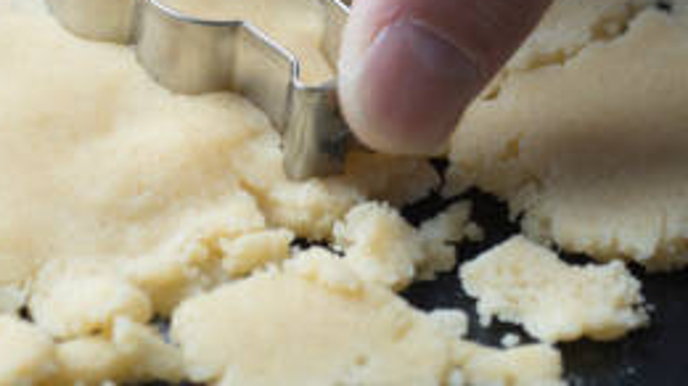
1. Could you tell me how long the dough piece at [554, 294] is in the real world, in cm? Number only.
2.4
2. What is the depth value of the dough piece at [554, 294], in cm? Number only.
33.4
